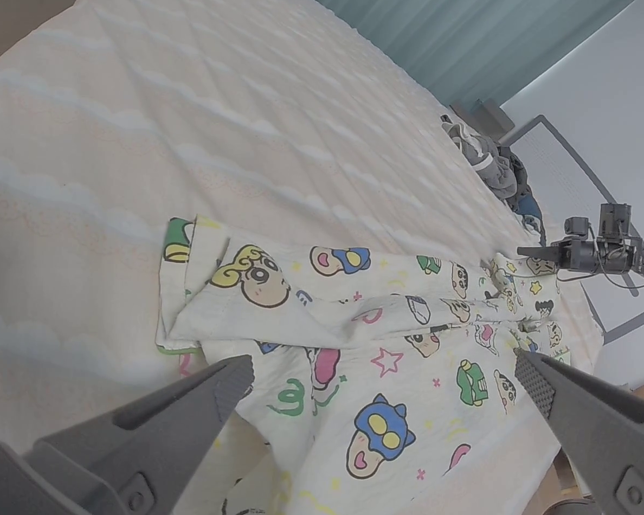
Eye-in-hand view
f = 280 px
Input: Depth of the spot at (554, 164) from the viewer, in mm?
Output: Approximately 1326 millimetres.
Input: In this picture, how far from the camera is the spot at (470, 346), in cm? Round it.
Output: Approximately 26 centimetres.
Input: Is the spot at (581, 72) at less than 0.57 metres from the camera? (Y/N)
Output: N.
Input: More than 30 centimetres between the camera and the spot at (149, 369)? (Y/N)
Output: N.
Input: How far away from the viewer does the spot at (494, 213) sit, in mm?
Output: Approximately 643 millimetres.
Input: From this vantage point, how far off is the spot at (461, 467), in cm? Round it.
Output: Approximately 18 centimetres.
